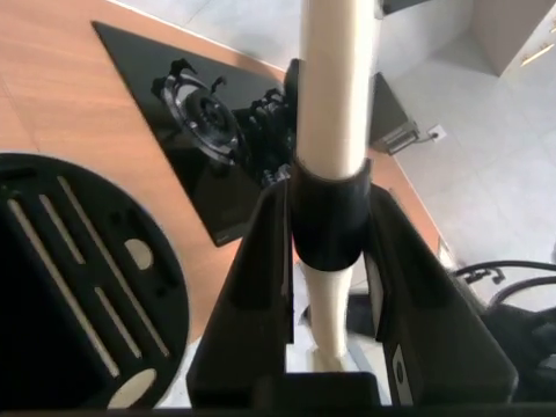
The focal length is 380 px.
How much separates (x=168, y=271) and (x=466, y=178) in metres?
1.820

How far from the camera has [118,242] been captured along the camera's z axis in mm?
199

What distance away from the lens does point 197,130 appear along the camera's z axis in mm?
623

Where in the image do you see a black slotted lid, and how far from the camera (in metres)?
[22, 289], 0.157 metres

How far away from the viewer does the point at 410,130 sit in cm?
156.5

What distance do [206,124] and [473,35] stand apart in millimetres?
1551

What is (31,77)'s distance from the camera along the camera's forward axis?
18.03 inches

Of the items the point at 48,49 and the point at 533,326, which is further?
the point at 48,49

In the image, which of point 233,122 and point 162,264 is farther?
point 233,122

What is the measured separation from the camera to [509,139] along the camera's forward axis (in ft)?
5.383

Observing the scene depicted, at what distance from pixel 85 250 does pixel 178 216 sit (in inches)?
13.92

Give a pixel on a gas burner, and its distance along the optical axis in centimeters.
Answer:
(206, 110), 64.7 centimeters

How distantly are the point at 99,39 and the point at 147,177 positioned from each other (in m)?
0.233

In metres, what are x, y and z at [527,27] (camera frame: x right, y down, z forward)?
(0.741, -0.538, 1.071)

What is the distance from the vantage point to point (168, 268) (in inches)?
8.56

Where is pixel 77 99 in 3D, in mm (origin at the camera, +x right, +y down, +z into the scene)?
(-257, -140, 496)

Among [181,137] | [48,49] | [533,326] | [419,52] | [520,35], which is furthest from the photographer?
[419,52]

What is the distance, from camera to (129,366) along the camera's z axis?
0.564ft

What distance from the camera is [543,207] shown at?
5.287ft
